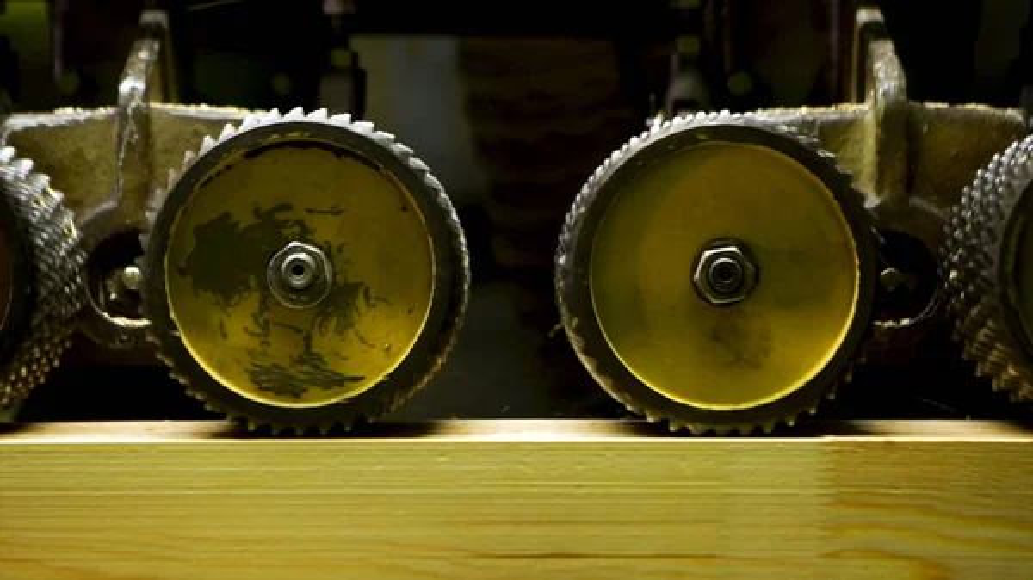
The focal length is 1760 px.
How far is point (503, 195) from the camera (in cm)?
102.8
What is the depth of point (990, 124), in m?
0.857
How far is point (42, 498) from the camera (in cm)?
73.7
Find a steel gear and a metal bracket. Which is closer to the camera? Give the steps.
Steel gear: pixel (303, 272), depth ≈ 75.4 cm
Metal bracket: pixel (128, 176), depth ≈ 85.6 cm
Depths: 75.4 < 85.6
Closer to the camera: steel gear
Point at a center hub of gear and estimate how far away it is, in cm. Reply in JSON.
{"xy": [300, 276], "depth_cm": 75.4}
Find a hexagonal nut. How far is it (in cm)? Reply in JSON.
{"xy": [725, 272], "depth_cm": 75.6}
